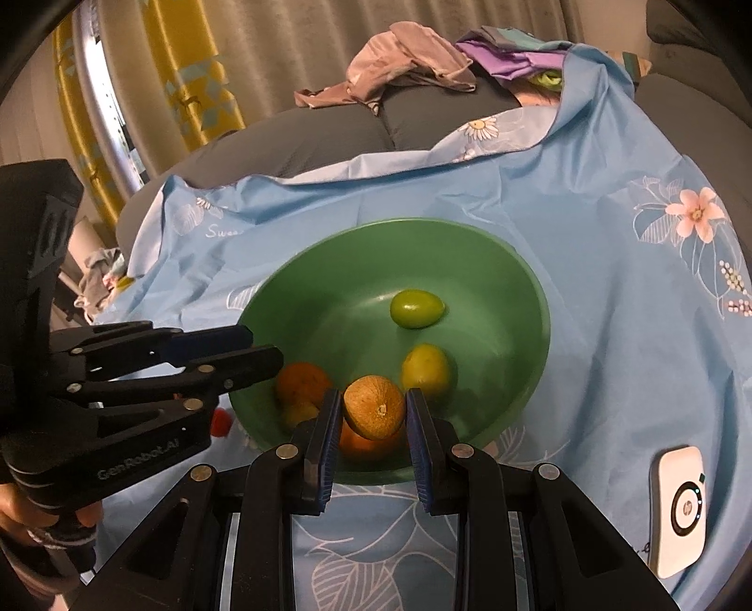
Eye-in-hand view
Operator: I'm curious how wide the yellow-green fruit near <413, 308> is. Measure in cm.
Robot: 3.2 cm
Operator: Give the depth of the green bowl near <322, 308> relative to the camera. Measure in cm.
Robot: 26.5 cm
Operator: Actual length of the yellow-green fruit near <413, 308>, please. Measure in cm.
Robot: 4.6 cm
